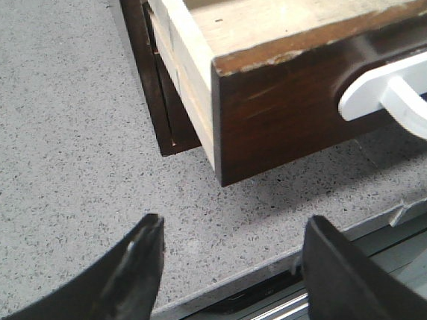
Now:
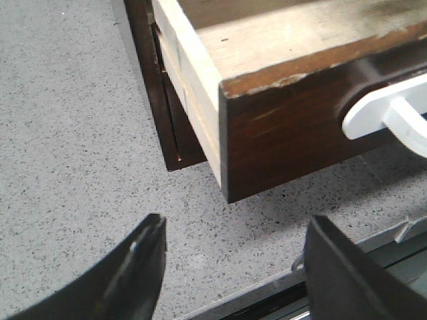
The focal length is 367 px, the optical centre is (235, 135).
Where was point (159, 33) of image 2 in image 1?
[151, 13]
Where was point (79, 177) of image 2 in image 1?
[72, 163]
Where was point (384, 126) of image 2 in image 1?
[381, 107]
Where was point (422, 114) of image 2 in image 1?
[421, 94]
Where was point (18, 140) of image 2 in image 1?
[9, 125]
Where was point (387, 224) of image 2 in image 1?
[382, 208]
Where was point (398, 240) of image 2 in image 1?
[392, 224]
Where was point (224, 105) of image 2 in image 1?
[217, 83]
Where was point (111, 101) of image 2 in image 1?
[104, 86]
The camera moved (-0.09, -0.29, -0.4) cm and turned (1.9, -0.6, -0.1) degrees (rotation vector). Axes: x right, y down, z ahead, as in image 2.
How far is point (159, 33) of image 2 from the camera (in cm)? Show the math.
In image 1: (151, 13)
Lens distortion: small
With the camera's turn undone = (151, 13) rotated by (-1.9, 0.6, 0.1) degrees = (156, 26)
Disparity in y = 26 - 33 = -7 px, too small to triangulate
Estimated depth: about 23.1 cm
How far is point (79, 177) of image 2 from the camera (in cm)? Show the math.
In image 1: (72, 163)
Lens distortion: small
With the camera's turn undone = (72, 163) rotated by (-1.9, 0.6, 0.1) degrees = (76, 175)
Disparity in x = 76 - 79 = -3 px, too small to triangulate
Estimated depth: about 33.1 cm
